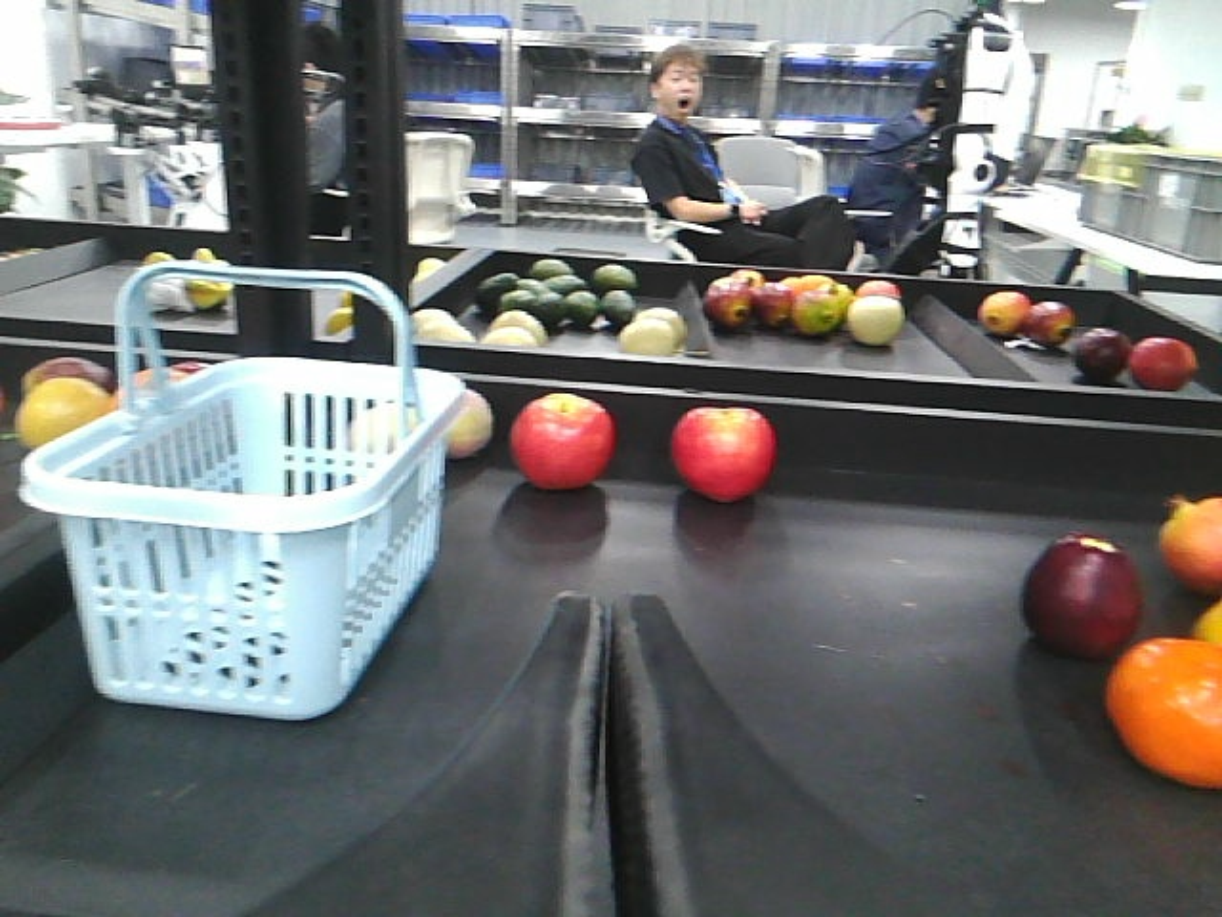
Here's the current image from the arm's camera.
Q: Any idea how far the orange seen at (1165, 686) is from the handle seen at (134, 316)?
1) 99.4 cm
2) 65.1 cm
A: 2
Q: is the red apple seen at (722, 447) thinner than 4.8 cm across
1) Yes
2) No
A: 2
